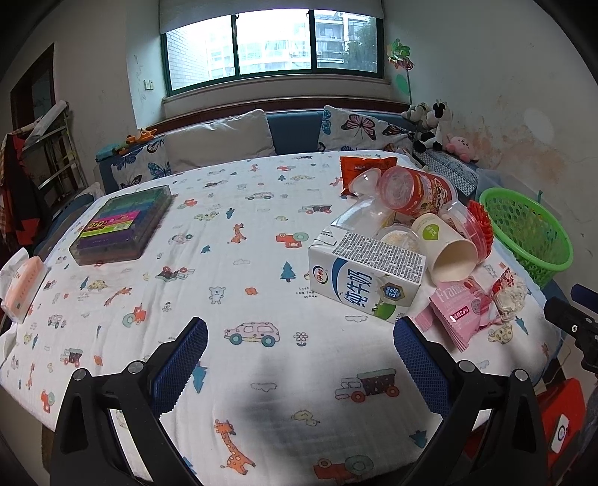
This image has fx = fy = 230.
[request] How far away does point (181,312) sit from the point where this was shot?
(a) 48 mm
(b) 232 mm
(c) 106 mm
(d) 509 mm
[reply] (b)
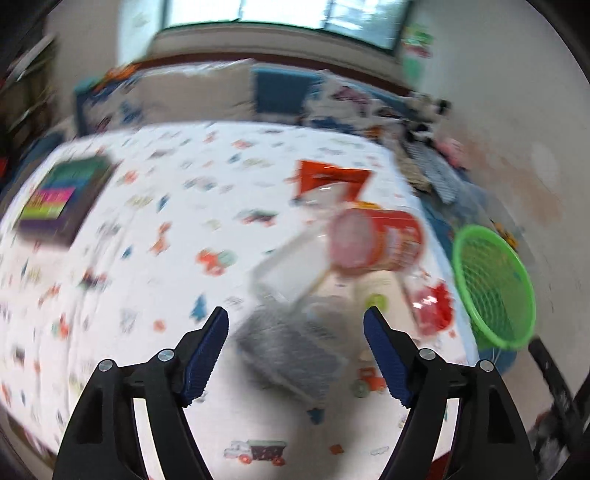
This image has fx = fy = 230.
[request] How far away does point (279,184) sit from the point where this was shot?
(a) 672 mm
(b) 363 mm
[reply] (b)
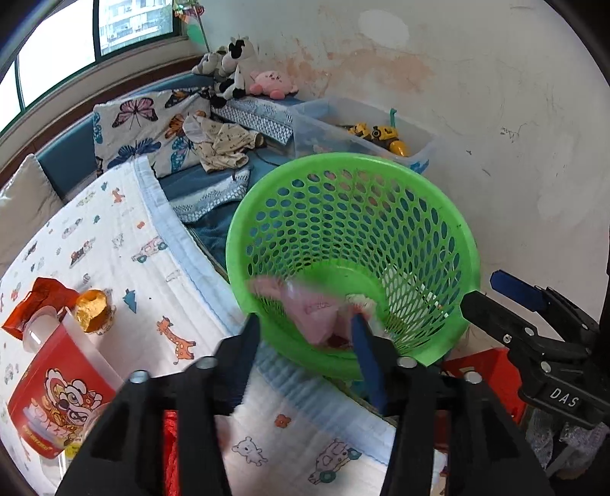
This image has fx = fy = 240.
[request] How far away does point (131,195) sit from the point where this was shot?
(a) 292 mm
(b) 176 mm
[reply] (a)
